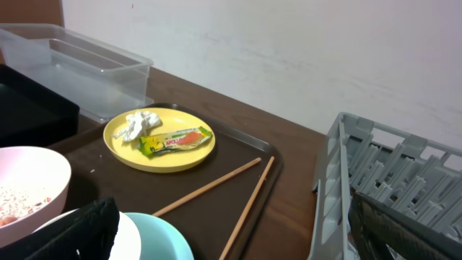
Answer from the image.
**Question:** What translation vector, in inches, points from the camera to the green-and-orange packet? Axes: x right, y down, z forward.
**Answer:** [-3.3, 0.8, 16.6]

